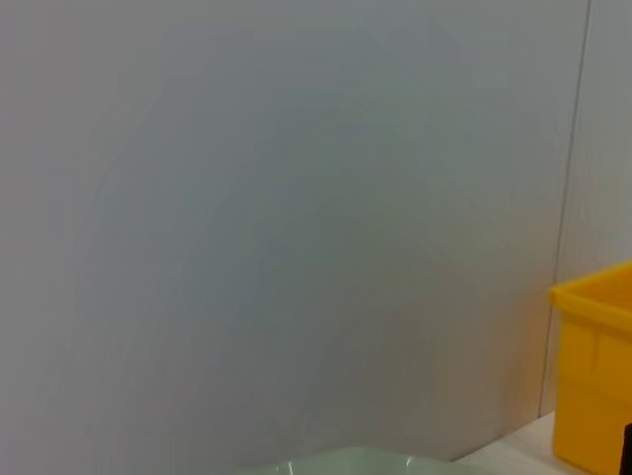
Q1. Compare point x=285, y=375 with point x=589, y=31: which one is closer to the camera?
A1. point x=285, y=375

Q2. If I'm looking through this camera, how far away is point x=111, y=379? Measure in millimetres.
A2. 366 mm

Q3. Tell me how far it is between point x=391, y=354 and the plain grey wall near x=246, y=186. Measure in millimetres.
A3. 155 mm

